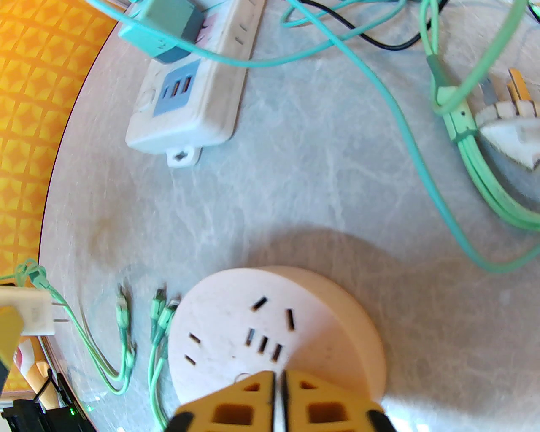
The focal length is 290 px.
(1) Would shifting the round socket seen at (x=274, y=333) a little to the left in the picture bring it closer to the power strip seen at (x=190, y=105) there?
Solution: yes
(2) From the camera's view, does the power strip seen at (x=190, y=105) add to the count of things on the gripper's right side?
Solution: no
